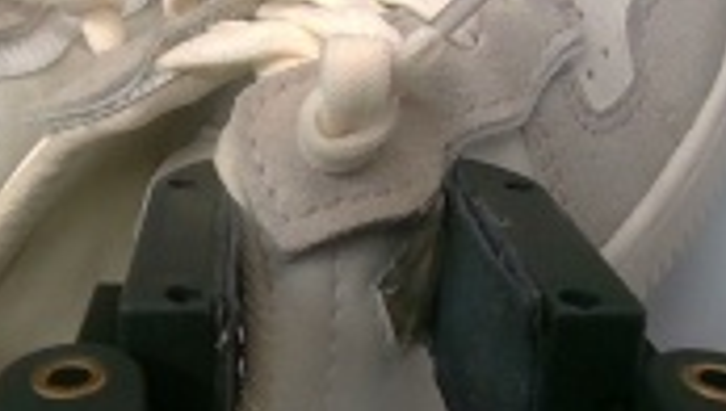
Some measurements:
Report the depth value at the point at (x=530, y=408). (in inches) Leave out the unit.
2.9
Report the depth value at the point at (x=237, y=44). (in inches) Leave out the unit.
3.7
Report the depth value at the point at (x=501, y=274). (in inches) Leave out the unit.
3.1
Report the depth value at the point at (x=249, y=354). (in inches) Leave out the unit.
3.4
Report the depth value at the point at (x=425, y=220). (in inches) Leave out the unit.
3.7
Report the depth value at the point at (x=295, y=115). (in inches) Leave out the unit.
3.4
